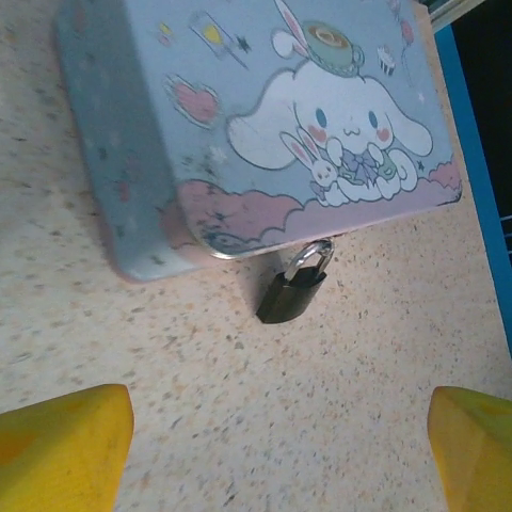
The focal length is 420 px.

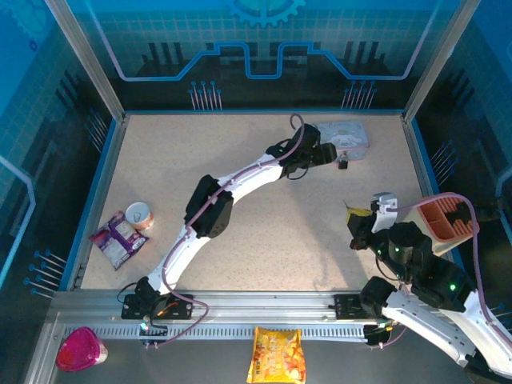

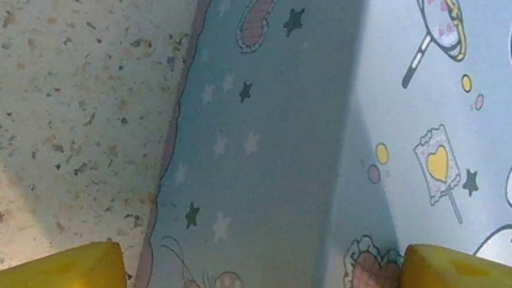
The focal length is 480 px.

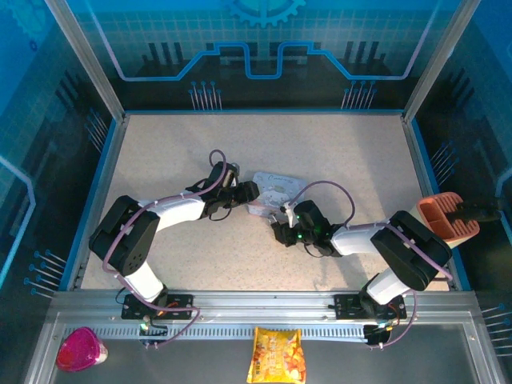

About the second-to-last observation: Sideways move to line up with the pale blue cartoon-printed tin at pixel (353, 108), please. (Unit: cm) 1.7cm to the right.
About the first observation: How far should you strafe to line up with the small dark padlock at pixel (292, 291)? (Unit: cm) 0.6cm to the right.
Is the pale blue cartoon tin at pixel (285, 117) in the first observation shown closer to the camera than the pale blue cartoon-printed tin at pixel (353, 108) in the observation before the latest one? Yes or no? No.
